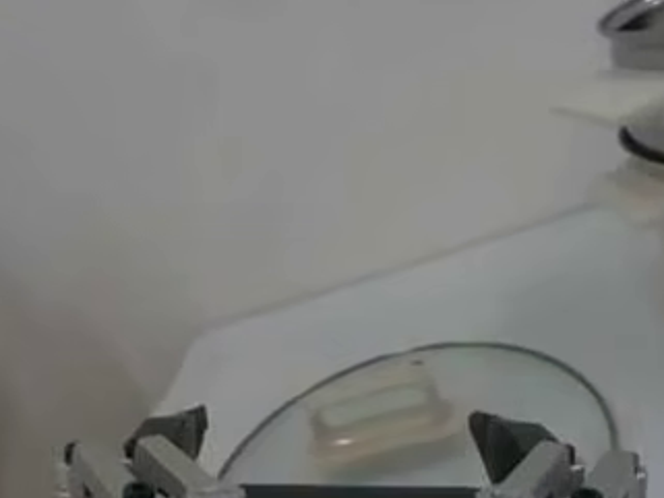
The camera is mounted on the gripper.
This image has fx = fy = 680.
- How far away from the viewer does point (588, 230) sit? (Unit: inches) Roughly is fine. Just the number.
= 27
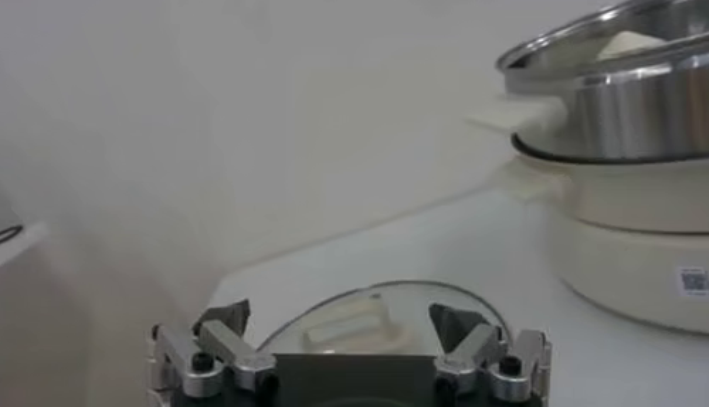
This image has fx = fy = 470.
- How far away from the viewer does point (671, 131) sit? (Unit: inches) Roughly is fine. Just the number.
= 12
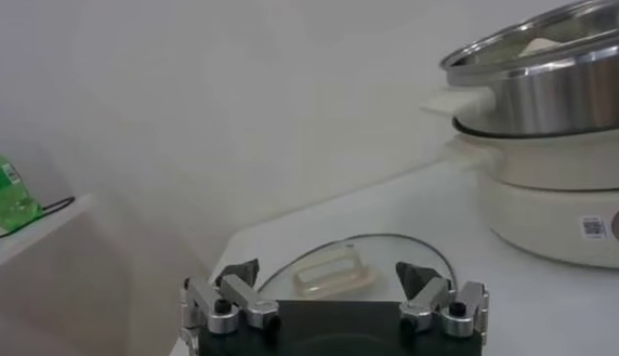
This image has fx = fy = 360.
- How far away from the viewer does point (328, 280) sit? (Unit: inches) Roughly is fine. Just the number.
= 16
